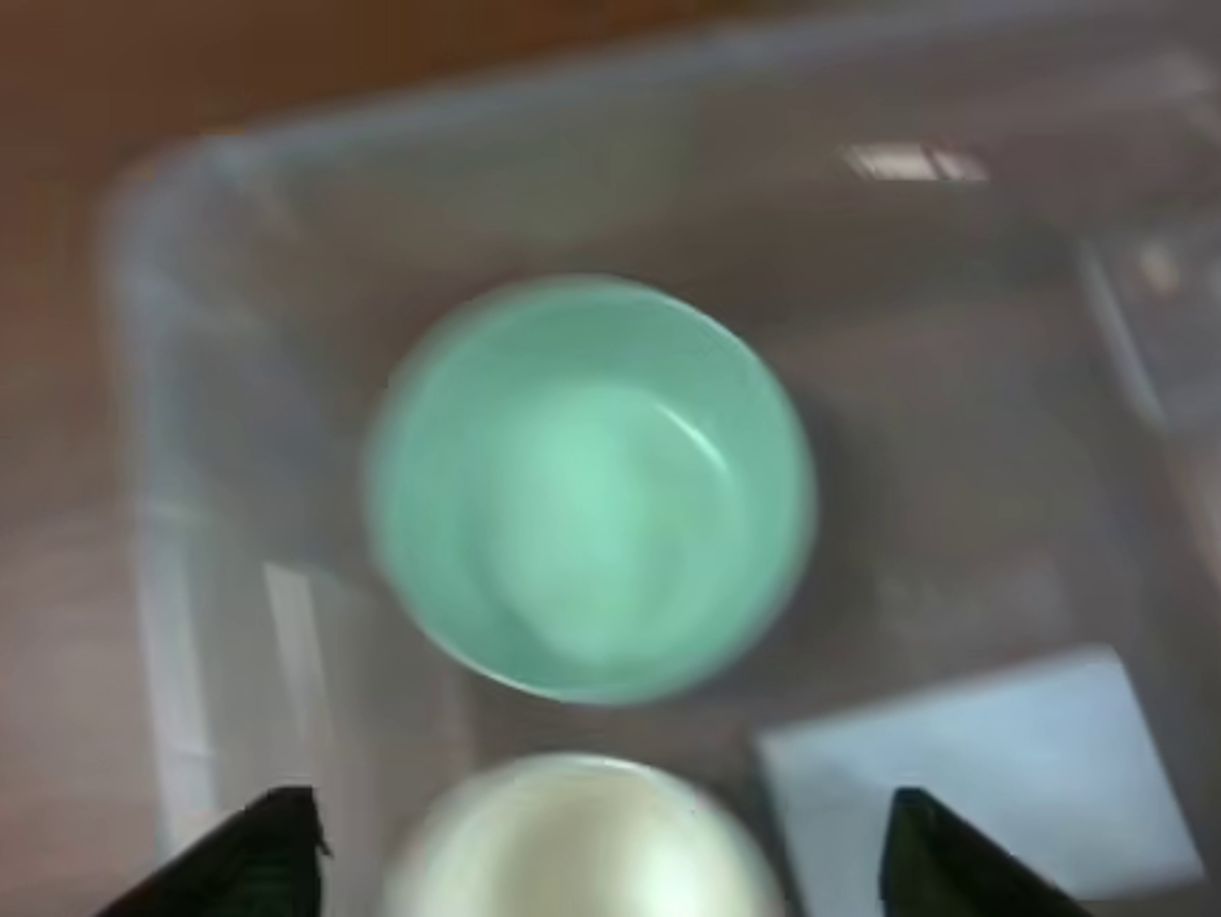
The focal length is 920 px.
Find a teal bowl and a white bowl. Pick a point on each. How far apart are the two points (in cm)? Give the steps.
Teal bowl: pixel (595, 504), depth ≈ 29.9 cm
White bowl: pixel (583, 898), depth ≈ 20.4 cm
Gap in the image plane ≈ 8.9 cm
Depth gap = 29.9 − 20.4 = 9.5 cm
Total distance = √(gap in the image plane² + depth gap²) = √(8.9² + 9.5²) = 13.0 cm
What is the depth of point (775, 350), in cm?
33.1
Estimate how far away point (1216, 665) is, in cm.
29.9
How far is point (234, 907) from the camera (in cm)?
7.5
